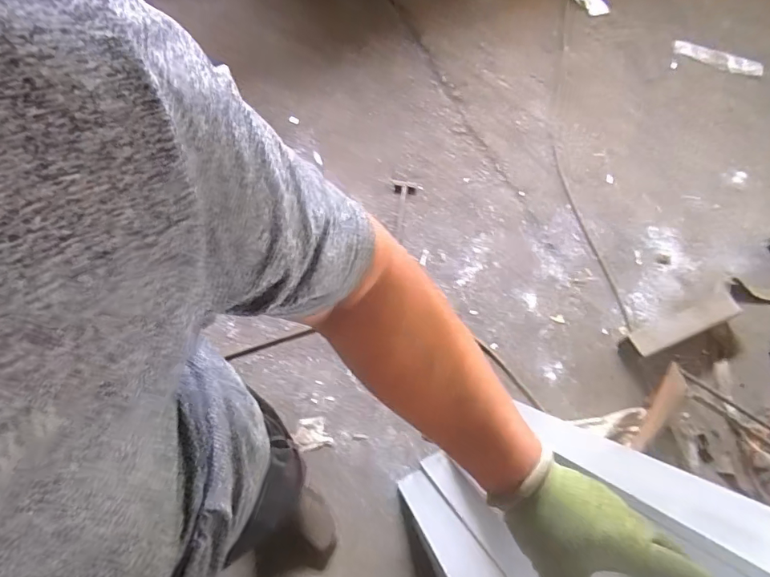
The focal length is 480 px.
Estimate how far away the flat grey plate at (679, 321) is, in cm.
150.0
